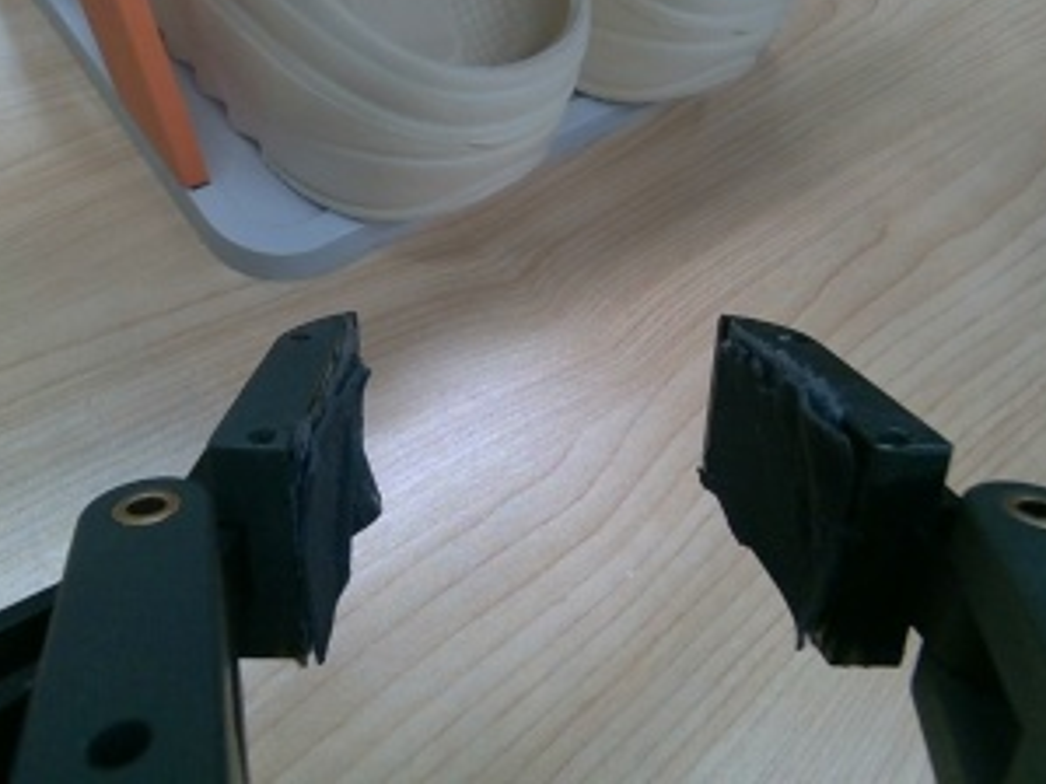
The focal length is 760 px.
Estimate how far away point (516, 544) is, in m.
0.19
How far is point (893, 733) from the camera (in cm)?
18.7
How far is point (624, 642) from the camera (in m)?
0.18
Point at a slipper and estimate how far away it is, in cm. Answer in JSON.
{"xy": [386, 57], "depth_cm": 16.6}
